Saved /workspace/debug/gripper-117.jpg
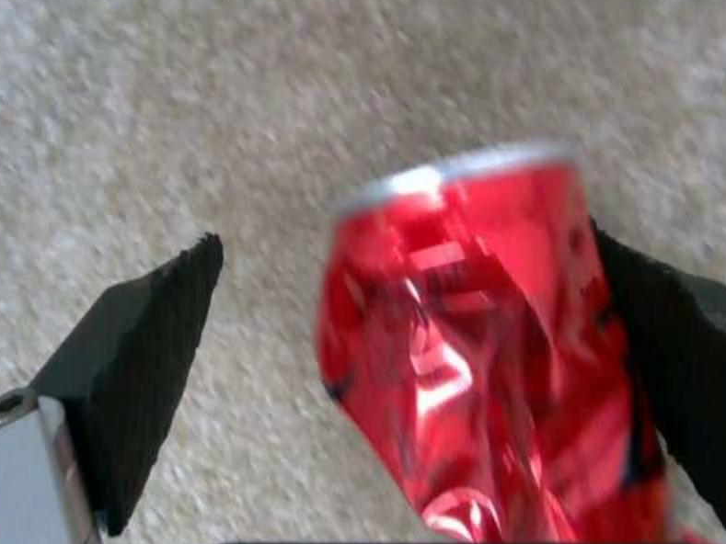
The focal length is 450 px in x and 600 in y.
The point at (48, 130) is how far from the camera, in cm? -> 14.2 cm
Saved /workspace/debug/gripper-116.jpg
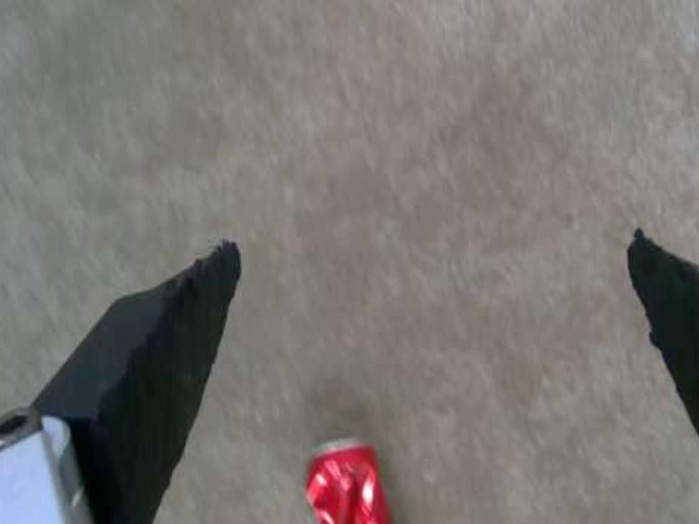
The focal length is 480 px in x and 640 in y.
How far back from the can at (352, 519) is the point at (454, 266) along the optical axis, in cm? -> 8.3 cm
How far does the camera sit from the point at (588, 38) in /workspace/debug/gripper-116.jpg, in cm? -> 43.0 cm
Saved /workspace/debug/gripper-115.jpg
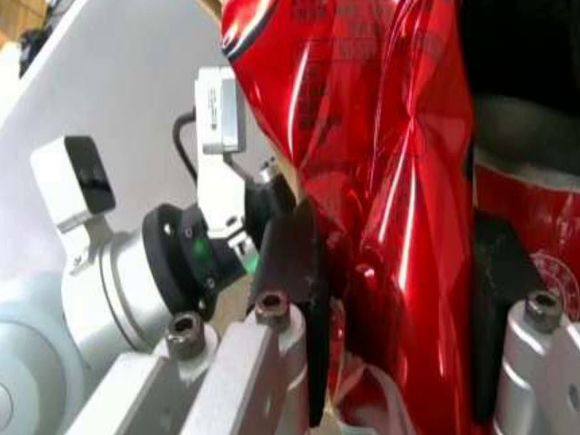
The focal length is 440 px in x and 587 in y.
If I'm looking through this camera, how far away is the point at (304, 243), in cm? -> 10.3 cm
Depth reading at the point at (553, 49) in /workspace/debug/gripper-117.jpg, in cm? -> 11.3 cm
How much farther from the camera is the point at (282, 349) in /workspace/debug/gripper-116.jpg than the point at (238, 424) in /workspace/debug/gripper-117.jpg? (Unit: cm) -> 26.5 cm
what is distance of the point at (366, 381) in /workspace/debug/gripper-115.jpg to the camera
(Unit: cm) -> 10.3 cm
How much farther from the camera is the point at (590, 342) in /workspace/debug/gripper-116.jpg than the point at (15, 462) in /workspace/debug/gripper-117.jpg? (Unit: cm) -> 34.1 cm
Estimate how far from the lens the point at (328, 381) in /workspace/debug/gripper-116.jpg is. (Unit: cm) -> 40.4 cm
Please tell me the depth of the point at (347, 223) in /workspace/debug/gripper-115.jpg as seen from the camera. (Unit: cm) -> 9.8 cm
